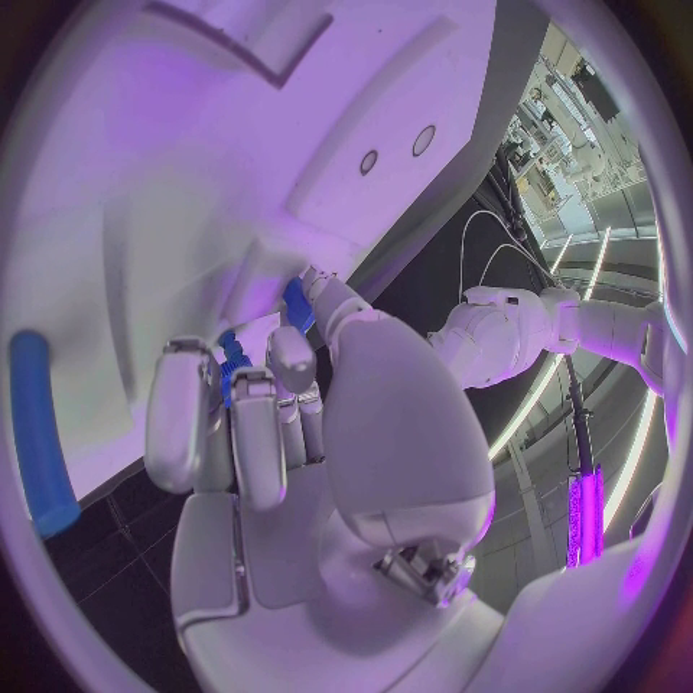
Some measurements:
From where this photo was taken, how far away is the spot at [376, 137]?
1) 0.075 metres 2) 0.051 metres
1
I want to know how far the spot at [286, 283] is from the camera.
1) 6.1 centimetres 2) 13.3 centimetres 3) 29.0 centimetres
2
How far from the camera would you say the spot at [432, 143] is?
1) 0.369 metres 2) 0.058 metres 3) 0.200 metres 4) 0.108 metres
4
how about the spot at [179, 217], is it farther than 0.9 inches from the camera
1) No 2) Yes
2
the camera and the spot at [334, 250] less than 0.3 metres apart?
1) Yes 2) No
1
